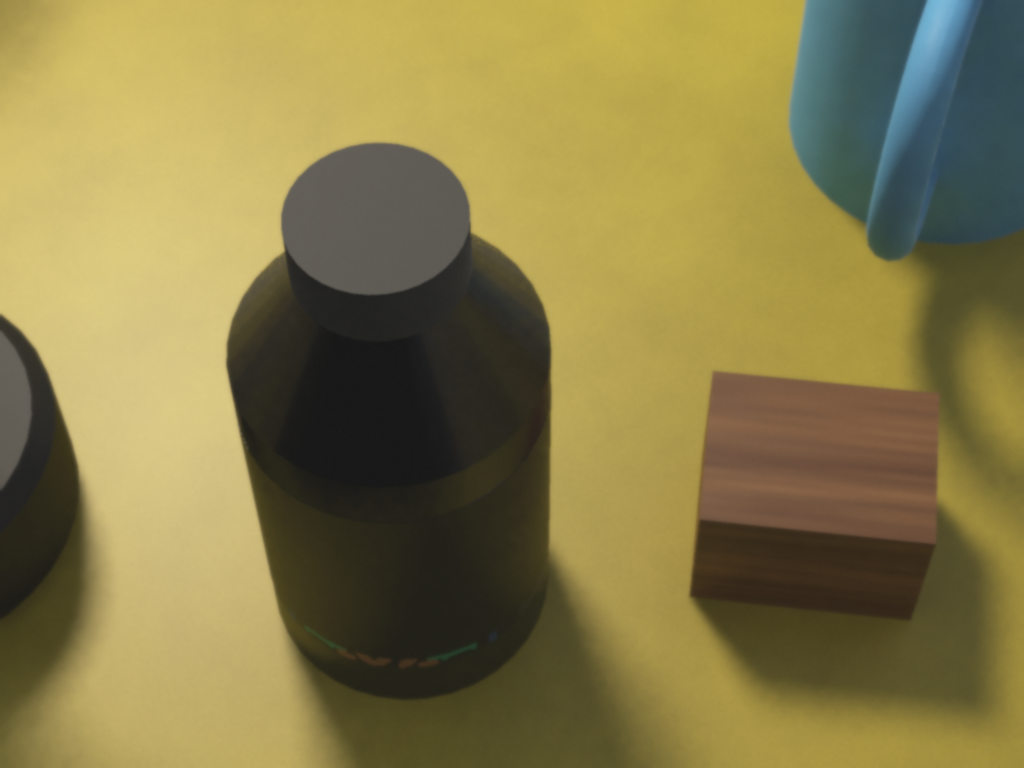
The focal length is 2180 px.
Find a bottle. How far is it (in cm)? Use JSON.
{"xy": [396, 427], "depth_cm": 35.6}
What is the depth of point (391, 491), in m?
0.362
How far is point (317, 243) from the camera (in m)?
0.342
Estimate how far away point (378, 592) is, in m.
0.393
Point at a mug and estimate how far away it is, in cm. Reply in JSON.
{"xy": [860, 104], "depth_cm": 46.6}
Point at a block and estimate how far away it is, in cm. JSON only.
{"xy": [816, 495], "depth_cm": 41.9}
